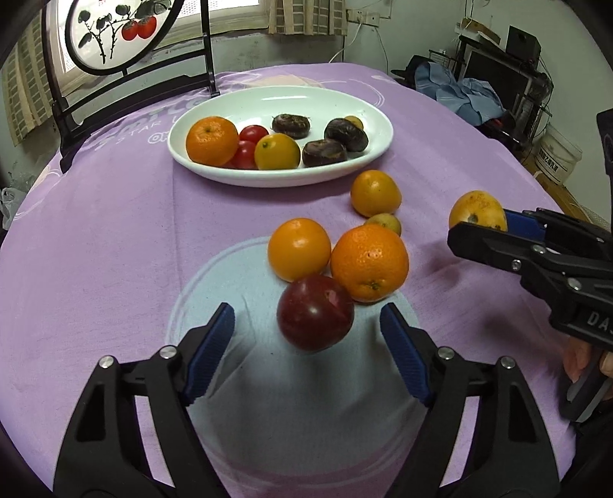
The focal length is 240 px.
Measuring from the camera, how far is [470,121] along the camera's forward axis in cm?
69.8

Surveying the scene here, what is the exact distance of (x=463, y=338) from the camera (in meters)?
0.122

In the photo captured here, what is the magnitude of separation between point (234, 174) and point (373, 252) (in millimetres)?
109

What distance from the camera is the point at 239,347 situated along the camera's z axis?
0.121m

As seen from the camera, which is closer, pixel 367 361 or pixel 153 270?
pixel 367 361

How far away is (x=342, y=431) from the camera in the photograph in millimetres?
93

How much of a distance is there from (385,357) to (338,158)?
0.156 m

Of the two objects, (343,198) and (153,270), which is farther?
(343,198)

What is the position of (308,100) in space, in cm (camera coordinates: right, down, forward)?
(0.3, -21.6, 31.0)

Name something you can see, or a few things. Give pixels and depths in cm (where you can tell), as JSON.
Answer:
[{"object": "black stand", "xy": [114, 34]}, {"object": "speckled yellow fruit", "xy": [477, 211], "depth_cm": 9.8}, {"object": "yellow-orange fruit", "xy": [376, 192], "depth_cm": 16.2}, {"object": "mandarin", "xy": [212, 141], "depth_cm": 15.7}, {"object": "white bucket", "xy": [557, 157]}, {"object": "white oval plate", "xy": [367, 114], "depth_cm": 27.3}]

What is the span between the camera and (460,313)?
133mm

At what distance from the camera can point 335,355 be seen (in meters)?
0.120

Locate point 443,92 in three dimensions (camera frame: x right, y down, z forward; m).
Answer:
(0.618, -0.679, 0.761)

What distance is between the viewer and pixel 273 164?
0.565 ft

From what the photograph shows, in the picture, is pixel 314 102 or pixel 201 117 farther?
pixel 314 102

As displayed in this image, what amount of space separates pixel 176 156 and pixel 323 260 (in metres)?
0.157

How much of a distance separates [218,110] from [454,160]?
1.062 feet

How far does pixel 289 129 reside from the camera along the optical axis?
0.235 m
